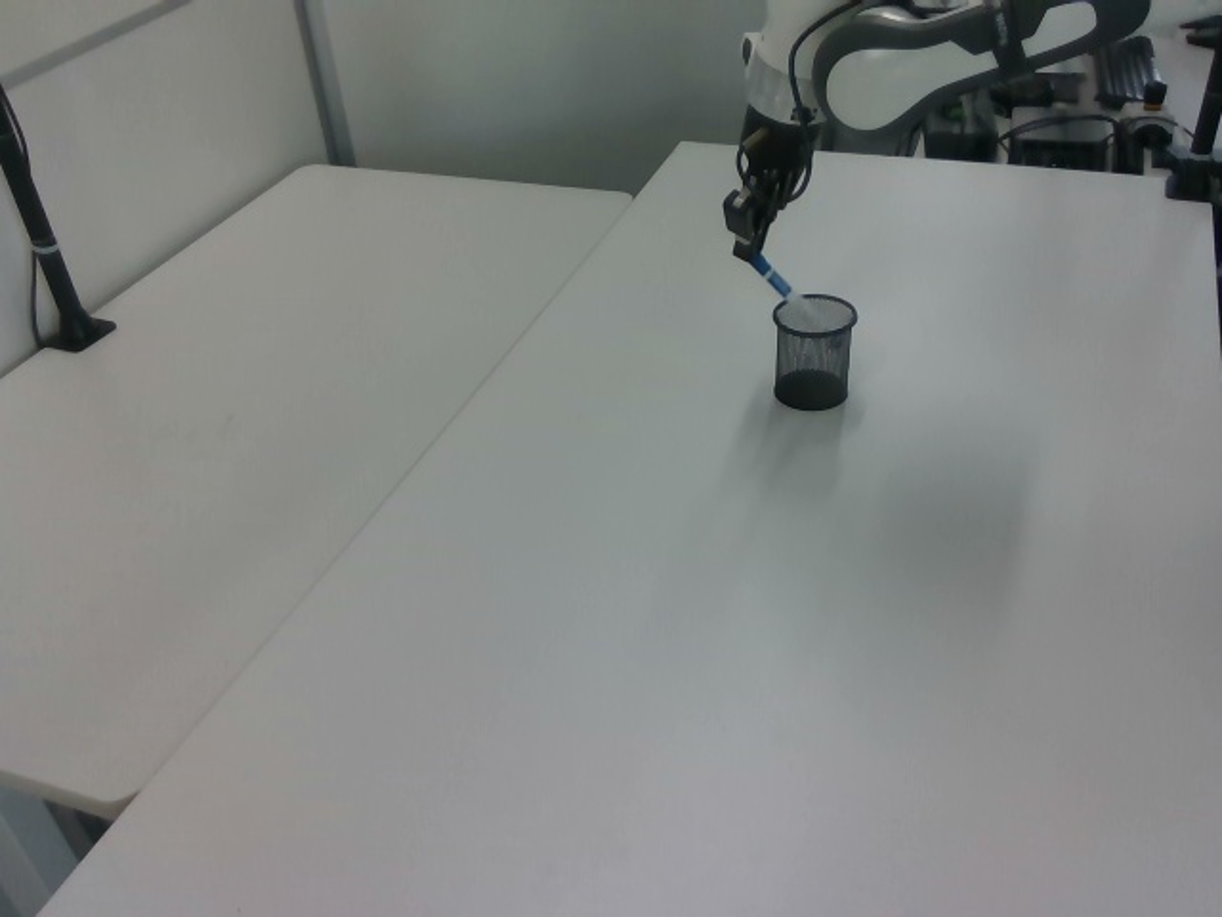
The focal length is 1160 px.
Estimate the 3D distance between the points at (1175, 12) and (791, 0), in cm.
31.0
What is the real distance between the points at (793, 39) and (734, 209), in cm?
17.8
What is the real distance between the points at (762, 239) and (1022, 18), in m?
0.414
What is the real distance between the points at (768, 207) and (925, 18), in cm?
26.8
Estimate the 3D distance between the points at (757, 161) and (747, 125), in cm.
3.6
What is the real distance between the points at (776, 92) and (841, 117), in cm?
12.5
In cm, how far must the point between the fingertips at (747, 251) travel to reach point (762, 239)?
2.0
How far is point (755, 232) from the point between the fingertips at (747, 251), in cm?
5.3
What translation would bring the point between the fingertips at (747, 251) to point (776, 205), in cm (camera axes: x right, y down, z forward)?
2.5, -4.0, -4.4
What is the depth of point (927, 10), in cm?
97.0
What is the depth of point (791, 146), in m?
1.120
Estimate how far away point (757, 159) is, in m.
1.140
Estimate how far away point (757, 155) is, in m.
1.138
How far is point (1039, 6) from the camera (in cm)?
87.1
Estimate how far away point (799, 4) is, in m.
1.014
